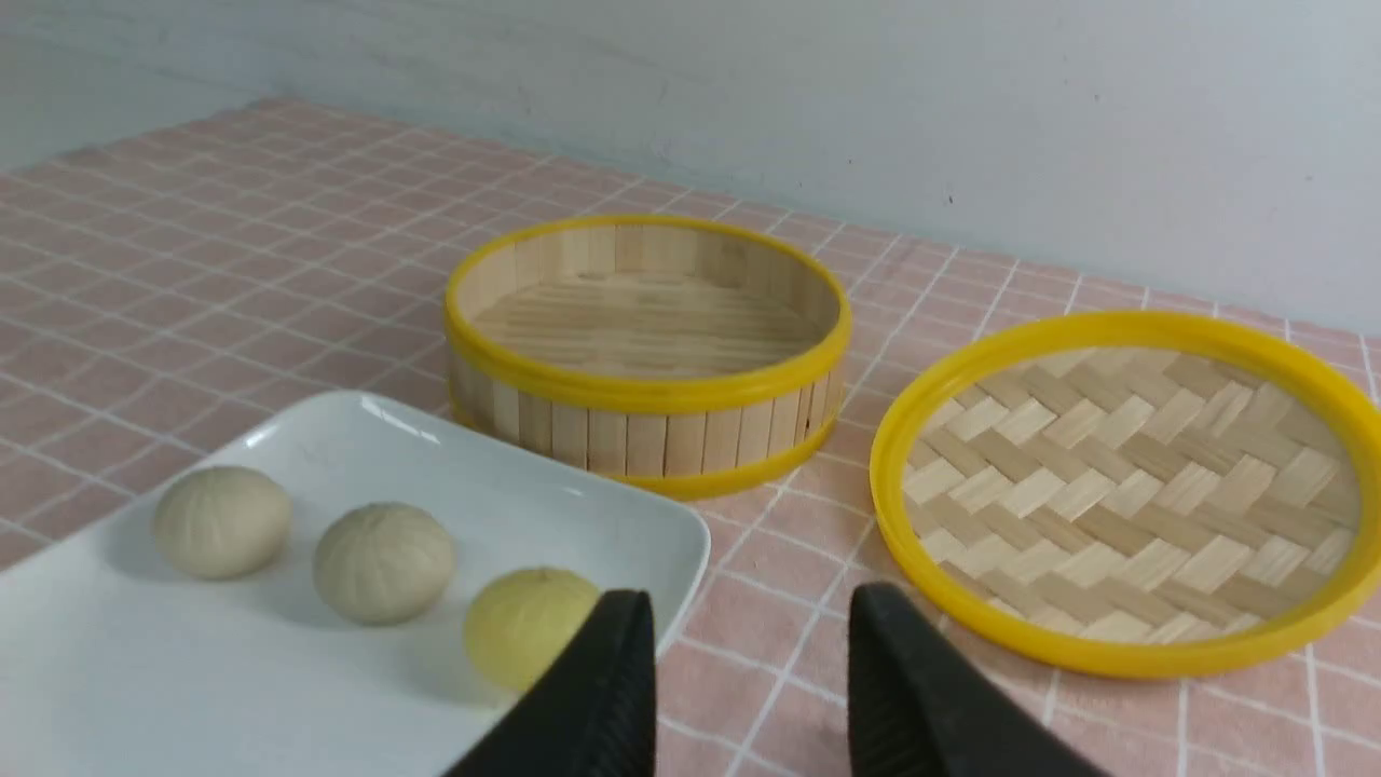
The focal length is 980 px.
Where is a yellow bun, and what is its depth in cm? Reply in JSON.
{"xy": [530, 611], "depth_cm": 35.3}
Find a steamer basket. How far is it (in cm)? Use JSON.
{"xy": [650, 327], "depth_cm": 58.9}
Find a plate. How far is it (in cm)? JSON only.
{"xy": [175, 676], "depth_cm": 36.8}
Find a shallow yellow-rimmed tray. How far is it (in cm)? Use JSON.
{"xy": [1129, 454], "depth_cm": 48.9}
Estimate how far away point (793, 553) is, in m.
0.46
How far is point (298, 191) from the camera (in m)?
0.84
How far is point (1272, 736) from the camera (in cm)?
38.0
